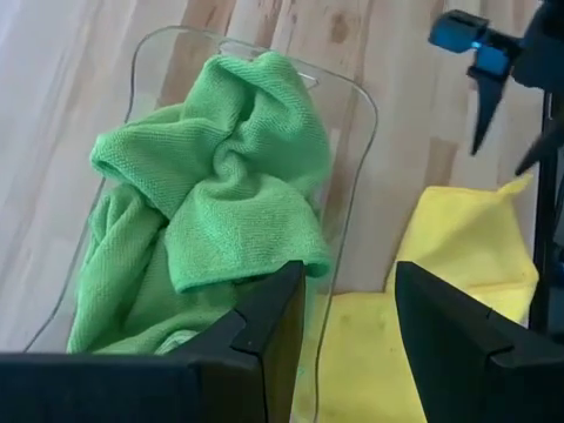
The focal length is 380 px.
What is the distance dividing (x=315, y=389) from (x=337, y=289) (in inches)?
3.43

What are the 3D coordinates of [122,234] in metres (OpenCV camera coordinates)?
(-0.095, 0.014, 0.239)

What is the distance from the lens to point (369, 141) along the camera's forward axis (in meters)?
0.380

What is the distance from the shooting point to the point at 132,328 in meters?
0.257

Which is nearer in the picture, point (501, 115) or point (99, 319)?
point (99, 319)

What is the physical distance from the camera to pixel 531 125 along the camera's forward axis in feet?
1.329

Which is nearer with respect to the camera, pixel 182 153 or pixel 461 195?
pixel 182 153

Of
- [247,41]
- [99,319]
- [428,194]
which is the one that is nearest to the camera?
[99,319]

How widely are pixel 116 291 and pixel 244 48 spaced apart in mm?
262

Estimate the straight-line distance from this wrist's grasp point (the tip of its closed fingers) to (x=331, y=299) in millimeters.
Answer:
245

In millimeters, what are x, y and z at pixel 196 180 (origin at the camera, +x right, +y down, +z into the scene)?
(-58, -21, 269)

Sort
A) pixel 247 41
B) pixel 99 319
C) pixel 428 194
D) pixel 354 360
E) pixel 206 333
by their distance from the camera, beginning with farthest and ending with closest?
pixel 247 41 → pixel 428 194 → pixel 354 360 → pixel 99 319 → pixel 206 333

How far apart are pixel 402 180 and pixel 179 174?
222mm

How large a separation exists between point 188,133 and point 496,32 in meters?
0.233

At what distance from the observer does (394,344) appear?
329 mm

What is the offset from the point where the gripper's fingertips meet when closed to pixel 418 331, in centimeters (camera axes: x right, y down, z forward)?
(1.0, 0.8, -2.4)

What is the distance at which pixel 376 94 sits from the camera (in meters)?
0.390

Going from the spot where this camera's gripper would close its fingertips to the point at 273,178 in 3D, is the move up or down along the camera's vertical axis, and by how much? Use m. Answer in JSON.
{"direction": "up", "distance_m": 0.044}

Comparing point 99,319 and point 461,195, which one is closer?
point 99,319

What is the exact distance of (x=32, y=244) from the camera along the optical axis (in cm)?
32.9

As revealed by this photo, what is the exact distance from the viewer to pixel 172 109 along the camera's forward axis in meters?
0.290

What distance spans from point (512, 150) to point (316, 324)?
0.286m

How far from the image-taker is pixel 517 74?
0.260 m

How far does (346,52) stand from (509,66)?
17.6 cm

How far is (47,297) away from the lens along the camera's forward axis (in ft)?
1.061

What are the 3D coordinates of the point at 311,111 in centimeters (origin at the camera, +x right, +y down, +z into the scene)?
(2.2, -7.2, 27.4)

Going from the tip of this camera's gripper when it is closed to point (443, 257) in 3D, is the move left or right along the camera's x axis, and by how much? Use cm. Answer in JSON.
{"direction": "right", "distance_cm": 13.0}
